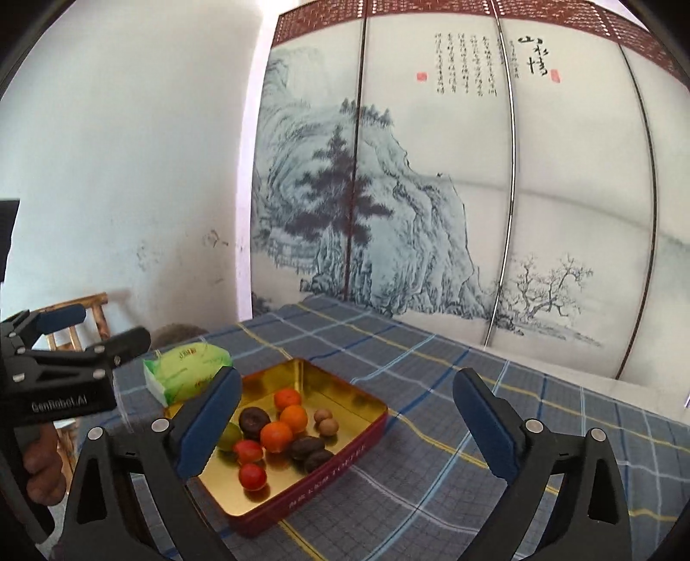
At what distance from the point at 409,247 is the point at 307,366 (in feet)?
1.718

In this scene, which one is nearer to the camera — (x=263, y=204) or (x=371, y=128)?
(x=371, y=128)

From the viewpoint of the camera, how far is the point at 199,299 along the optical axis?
104.0 cm

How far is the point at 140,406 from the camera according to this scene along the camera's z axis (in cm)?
28.4

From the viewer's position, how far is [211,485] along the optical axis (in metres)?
0.205

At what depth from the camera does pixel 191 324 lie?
1.022m

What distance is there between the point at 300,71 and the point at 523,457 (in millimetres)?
1227

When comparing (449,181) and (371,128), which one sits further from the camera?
(371,128)

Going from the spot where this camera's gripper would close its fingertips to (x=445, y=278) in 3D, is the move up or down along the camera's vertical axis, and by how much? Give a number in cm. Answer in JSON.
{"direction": "up", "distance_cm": 7.8}

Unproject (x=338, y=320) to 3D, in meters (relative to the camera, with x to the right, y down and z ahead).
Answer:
(-0.020, 0.075, 0.710)

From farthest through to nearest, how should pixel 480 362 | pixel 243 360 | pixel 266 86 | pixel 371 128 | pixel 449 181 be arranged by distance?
pixel 266 86, pixel 371 128, pixel 449 181, pixel 480 362, pixel 243 360

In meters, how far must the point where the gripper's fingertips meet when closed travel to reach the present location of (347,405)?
0.268

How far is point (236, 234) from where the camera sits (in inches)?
44.48

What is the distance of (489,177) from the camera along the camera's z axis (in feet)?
2.044

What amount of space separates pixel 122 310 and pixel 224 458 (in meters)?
0.863

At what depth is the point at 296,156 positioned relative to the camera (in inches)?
35.24

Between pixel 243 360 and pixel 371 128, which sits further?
pixel 371 128

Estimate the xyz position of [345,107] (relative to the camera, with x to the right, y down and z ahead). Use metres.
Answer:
(0.000, -0.638, 0.759)

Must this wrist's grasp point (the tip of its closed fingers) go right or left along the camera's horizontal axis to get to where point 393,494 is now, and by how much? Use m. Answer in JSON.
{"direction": "right", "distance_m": 0.052}

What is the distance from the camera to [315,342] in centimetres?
57.5

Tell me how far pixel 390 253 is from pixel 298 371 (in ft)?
1.717

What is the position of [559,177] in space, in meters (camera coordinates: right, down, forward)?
(0.595, -0.320, 0.508)

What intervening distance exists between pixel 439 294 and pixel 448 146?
1.477 feet

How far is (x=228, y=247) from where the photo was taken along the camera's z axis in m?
1.112

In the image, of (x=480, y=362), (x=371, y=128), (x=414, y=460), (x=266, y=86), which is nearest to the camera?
(x=414, y=460)

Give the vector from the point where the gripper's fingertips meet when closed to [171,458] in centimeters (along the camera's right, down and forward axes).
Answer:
(-5.2, 1.2, -7.6)

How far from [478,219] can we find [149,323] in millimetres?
1224
